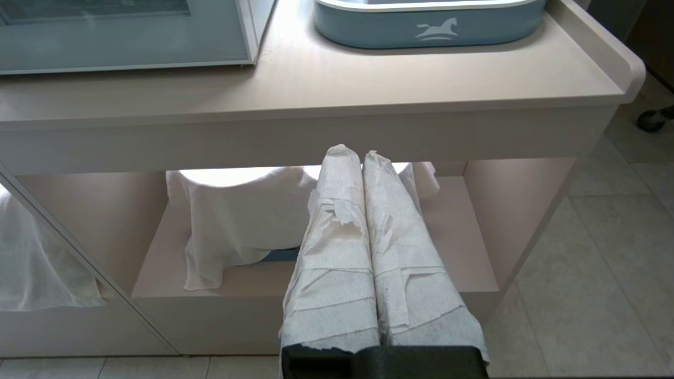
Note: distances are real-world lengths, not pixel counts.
point (89,108) distance from point (36,237) ... 50 centimetres.
lens-to-point (283,15) distance ... 62 centimetres.
measured distance point (439,119) to point (171,130) ... 33 centimetres.
point (439,119) observed depth ... 46 centimetres.
farther from viewpoint point (36,237) vs point (4,169) ... Point (36,237).
point (89,108) depth ... 46 centimetres.
point (396,139) distance from lens ... 48 centimetres.
point (4,169) to point (396,139) straight line ... 56 centimetres.
